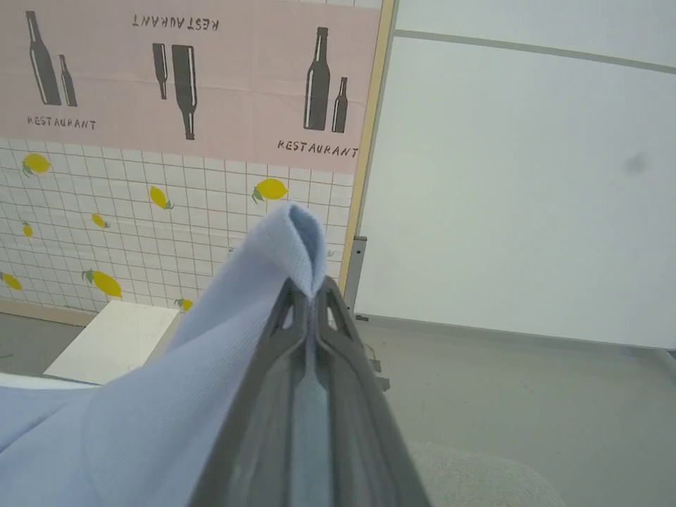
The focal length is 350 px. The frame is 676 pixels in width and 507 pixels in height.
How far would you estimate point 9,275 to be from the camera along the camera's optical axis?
0.95 m

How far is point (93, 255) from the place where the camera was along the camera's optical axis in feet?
2.96

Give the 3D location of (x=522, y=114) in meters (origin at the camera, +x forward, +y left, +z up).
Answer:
(0.860, -0.433, 0.327)

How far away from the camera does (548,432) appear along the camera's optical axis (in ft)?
3.22

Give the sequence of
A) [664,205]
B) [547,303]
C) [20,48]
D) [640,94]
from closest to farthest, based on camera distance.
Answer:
[20,48] < [640,94] < [664,205] < [547,303]

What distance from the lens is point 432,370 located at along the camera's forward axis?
3.675 feet

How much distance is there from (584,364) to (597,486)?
1.416 ft

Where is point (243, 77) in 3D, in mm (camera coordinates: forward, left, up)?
(669, 185, 350)

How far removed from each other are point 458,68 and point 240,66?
489 millimetres

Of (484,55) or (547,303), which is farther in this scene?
(547,303)

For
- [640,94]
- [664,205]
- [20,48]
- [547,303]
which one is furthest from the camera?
[547,303]

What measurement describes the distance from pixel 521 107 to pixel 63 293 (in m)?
1.37

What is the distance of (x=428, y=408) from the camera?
1001mm

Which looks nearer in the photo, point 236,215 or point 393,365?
point 236,215

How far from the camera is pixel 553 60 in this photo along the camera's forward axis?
802 mm

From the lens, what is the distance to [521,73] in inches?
32.19

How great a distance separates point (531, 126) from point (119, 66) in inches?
36.84

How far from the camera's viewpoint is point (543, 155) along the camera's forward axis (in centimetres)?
90.8

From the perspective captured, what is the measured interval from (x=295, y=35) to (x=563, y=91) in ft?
2.05

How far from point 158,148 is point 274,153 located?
0.27 m

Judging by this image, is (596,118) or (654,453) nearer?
(596,118)

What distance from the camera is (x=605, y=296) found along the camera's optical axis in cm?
111.2

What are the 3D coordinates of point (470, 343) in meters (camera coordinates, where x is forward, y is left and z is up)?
(1.239, -0.447, -0.309)
